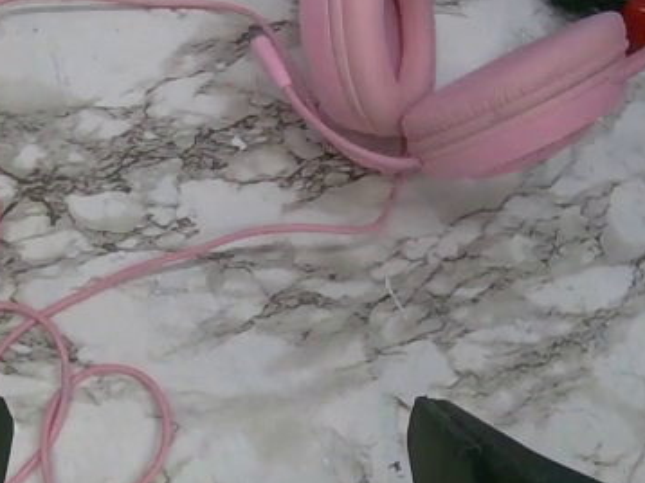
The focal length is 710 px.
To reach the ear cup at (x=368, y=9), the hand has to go right.
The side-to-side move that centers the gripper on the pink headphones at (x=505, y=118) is 12 centimetres right.
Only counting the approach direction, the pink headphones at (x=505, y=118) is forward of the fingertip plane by 18 centimetres.
